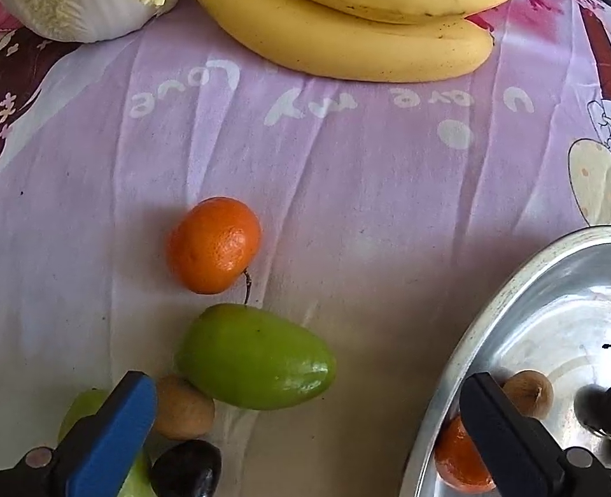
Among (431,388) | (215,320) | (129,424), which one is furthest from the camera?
(431,388)

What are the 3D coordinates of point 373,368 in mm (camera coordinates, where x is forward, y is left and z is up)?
(147, -27, -47)

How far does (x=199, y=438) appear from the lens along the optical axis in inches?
5.40

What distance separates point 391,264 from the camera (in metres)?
0.157

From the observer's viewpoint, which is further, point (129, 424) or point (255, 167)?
point (255, 167)

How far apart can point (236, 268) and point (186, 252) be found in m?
0.018

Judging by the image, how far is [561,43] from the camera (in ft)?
0.675

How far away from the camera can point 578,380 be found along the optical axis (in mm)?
154

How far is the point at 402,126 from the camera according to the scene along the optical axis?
174 mm

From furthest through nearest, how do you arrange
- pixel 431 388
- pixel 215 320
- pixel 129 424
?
pixel 431 388, pixel 215 320, pixel 129 424

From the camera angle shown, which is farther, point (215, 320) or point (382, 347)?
point (382, 347)

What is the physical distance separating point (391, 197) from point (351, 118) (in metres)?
0.043

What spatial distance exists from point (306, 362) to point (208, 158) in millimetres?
95

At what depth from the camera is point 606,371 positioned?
0.155 meters

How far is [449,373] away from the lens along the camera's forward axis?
121 millimetres

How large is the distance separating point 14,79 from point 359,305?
8.99 inches

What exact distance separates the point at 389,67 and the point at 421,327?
122 mm

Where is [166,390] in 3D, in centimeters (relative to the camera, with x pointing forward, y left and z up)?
(12.8, 5.0, -5.1)

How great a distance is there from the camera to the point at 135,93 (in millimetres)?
166

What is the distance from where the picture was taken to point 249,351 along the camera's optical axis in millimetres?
122

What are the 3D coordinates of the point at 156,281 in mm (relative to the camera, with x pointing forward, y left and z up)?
(149, 60, -13)

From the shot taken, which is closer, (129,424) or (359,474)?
(129,424)

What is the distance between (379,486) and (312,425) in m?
0.039
